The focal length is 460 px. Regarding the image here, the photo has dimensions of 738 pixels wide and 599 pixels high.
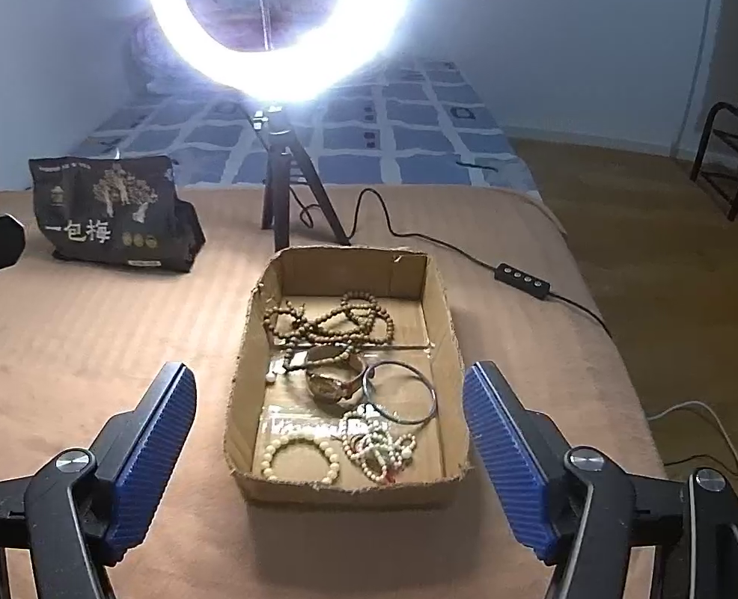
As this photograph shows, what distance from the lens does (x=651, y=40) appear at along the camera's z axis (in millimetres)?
1402

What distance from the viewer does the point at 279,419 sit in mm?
383

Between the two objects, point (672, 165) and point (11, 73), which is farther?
point (672, 165)

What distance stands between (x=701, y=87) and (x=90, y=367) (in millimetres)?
2310

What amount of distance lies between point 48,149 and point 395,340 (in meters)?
0.879

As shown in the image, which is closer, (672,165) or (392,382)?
(392,382)

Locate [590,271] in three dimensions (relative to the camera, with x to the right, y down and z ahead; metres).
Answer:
(0.594, -0.063, 1.135)

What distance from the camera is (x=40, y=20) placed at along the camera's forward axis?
652 millimetres

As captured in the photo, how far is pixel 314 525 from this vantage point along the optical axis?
318mm

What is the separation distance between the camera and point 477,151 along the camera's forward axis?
0.862 metres

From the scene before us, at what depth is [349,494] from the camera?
289 millimetres

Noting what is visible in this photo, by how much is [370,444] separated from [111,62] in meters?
1.186

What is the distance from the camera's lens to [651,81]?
5.000 feet

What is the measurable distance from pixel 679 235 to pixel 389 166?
3.610 ft

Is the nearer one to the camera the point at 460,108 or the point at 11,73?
the point at 11,73

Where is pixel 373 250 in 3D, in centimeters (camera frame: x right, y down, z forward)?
(0.5, -5.1, 47.4)

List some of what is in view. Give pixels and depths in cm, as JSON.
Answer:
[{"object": "tan blanket", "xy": [40, 350], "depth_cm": 41.6}]

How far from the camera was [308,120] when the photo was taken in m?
0.966
